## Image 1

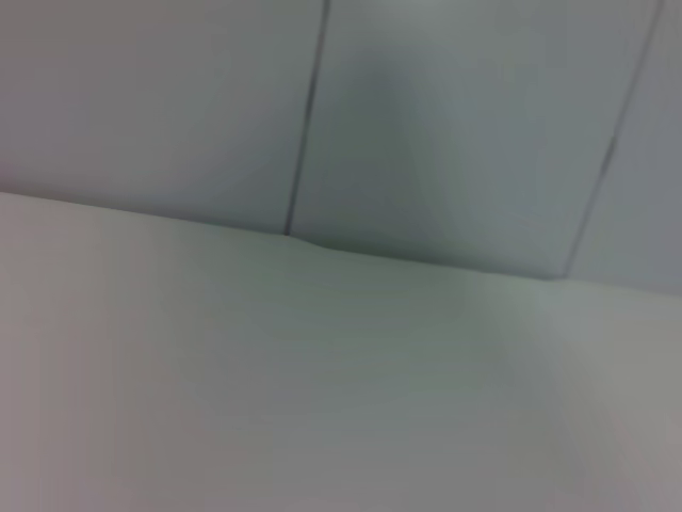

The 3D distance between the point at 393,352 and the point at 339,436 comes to 148 mm.
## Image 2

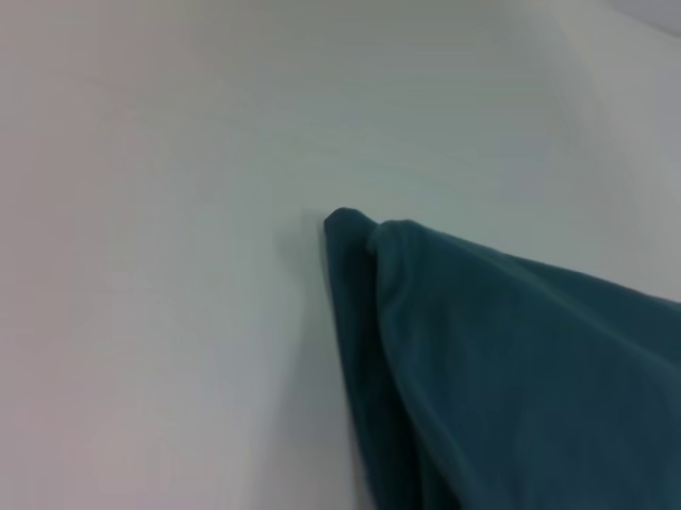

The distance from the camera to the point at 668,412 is 337 mm.
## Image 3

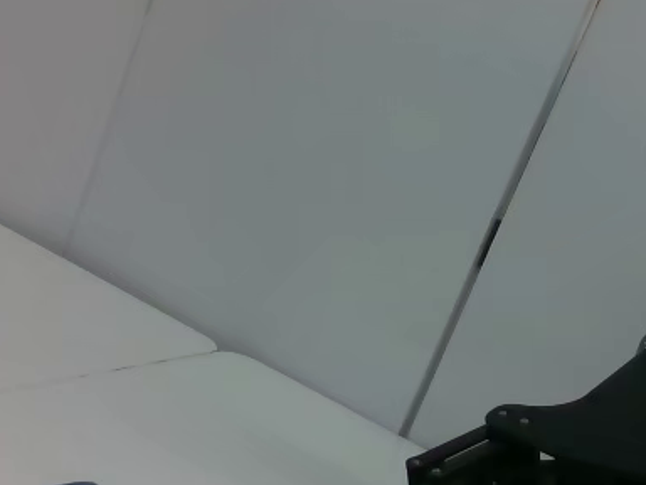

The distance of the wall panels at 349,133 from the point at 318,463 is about 290 mm.
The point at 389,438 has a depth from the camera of 856 mm.
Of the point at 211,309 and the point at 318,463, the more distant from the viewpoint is the point at 211,309.
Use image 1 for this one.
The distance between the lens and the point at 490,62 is 777 mm.
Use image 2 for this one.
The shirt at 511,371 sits 312 mm from the camera.
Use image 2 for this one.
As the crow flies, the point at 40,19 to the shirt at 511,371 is 315 mm.
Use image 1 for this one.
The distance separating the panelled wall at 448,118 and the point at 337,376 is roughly 395 mm.
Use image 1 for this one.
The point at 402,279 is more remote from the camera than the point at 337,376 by 229 mm.
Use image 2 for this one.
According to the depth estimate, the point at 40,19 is 364 mm from the camera.
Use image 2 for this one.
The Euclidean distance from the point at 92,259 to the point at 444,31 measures 460 mm.
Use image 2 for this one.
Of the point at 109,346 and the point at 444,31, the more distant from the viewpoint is the point at 444,31.
